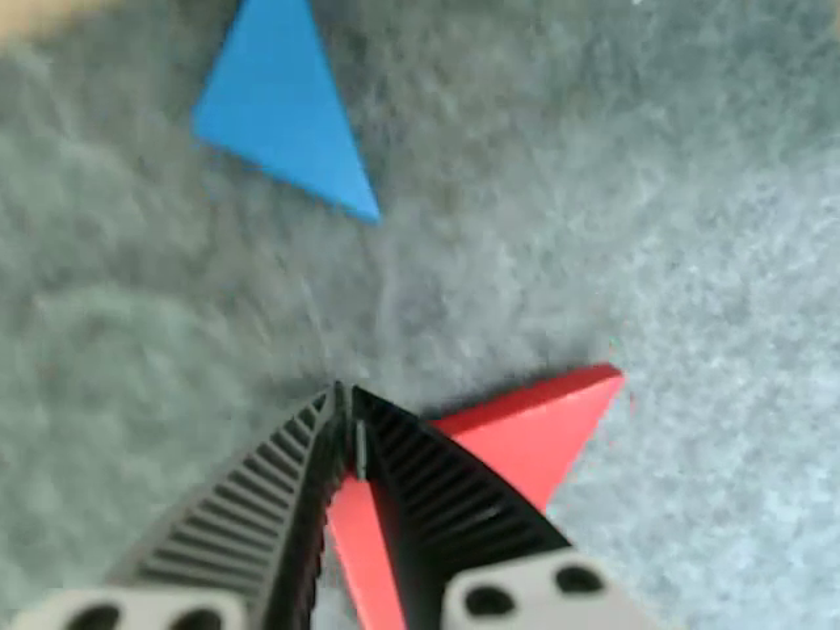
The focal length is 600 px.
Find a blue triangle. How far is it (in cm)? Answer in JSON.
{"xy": [269, 108], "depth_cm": 9.0}
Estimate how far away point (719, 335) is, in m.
0.141
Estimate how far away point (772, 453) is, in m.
0.157
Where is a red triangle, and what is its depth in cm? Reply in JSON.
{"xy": [529, 433], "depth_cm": 12.4}
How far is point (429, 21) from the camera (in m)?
0.104
